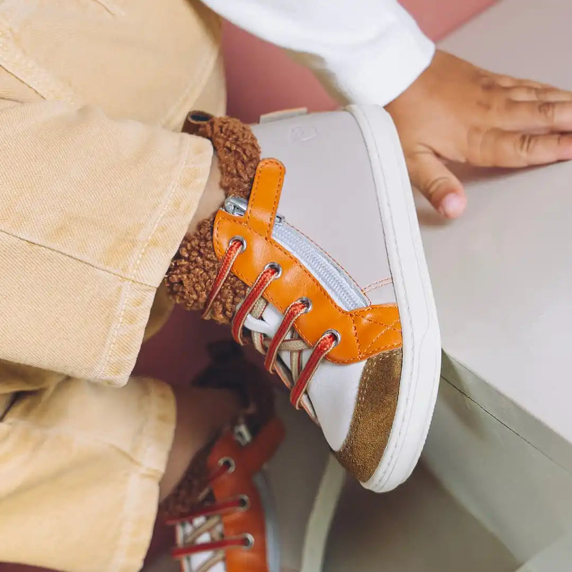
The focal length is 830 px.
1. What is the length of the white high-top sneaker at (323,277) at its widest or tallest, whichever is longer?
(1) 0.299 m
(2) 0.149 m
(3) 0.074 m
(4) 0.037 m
2
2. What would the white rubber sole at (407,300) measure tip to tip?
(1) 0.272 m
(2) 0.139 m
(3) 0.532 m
2
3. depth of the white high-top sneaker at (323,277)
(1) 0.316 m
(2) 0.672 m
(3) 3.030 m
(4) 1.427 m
1
